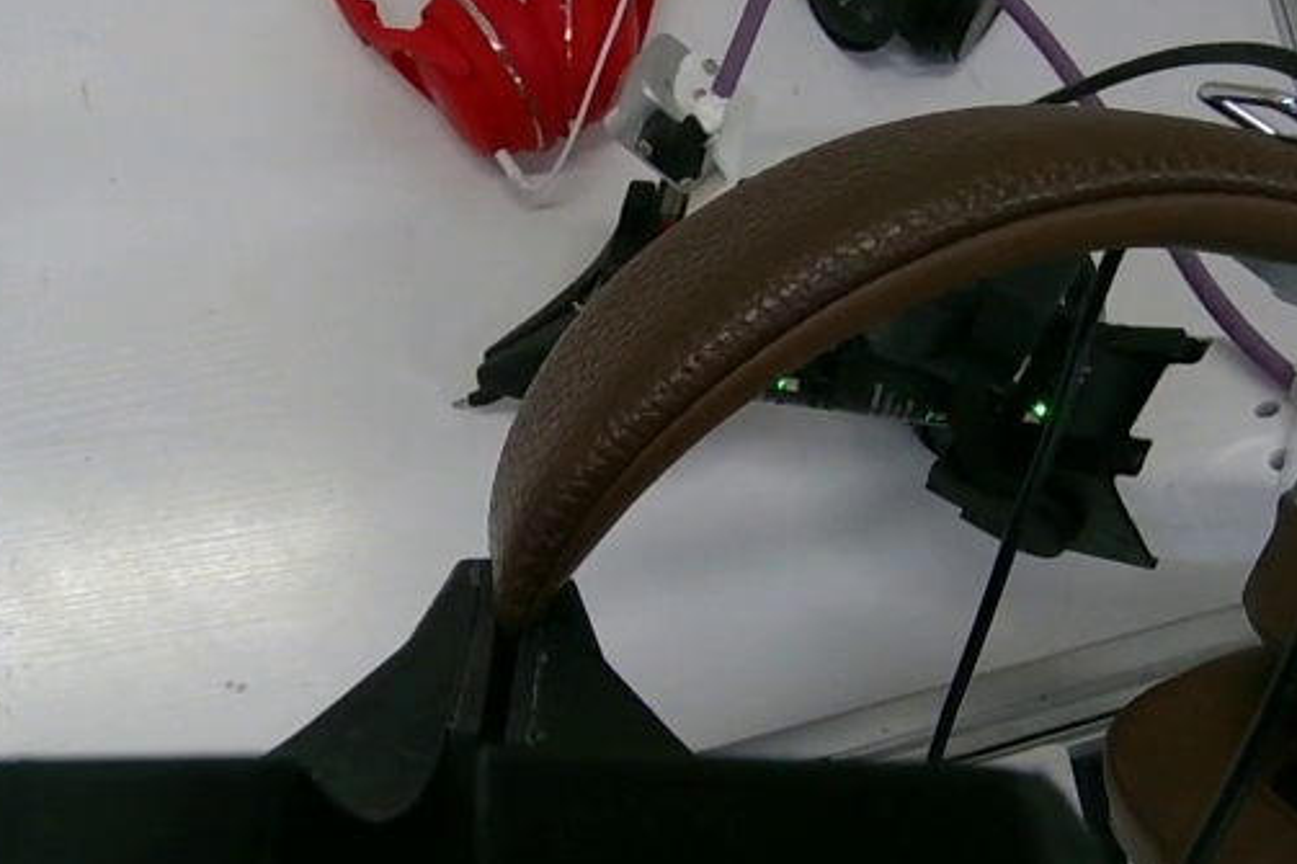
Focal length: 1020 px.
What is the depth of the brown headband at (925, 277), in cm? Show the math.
Actual size ≈ 8.8 cm
Opposite edges: (500, 460), (1258, 134)
Apparent size = sqrt((1258 - 500)^2 + (460 - 134)^2) = 825 px
Depth = focal length * actual size / apparent size = 1020 * 8.8 / 825 = 10.9 cm
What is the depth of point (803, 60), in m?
0.58
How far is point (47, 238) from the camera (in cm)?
47.9
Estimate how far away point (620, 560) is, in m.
0.52
